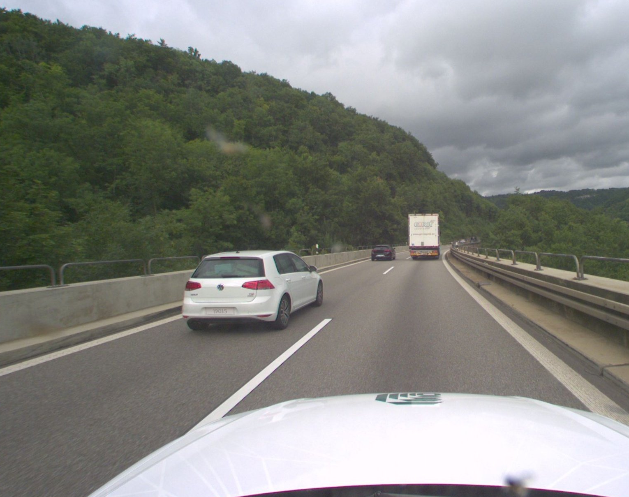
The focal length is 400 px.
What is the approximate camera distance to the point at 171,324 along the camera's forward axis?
6.09 m

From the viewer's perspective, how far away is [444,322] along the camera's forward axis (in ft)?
23.9

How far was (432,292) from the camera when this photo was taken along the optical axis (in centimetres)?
1181

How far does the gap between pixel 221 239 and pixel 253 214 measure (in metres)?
5.13

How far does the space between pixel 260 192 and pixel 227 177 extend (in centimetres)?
508

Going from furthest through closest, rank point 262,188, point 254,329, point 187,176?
point 262,188, point 187,176, point 254,329

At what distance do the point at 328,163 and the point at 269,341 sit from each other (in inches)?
2572

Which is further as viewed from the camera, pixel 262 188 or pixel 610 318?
pixel 262 188

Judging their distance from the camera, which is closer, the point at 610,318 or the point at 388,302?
the point at 610,318

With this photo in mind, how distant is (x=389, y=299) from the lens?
1062 cm

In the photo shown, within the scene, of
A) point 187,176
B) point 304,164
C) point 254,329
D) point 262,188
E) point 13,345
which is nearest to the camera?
point 254,329

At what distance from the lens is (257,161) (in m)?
64.4

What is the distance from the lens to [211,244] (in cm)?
4994

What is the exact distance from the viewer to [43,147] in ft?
183

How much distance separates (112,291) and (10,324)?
6.76 feet

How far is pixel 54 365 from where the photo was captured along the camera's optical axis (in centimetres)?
616

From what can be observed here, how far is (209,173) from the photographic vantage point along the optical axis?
2345 inches

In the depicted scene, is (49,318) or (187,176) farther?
(187,176)

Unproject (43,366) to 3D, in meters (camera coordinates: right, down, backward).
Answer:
(-3.50, 1.56, -6.33)

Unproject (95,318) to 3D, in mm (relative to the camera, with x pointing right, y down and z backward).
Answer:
(-4043, 1324, -8835)

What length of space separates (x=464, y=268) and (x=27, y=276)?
56.1ft

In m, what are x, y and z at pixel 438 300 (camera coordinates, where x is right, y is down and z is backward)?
(3.28, 1.36, -10.06)

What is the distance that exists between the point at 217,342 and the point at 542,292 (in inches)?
233
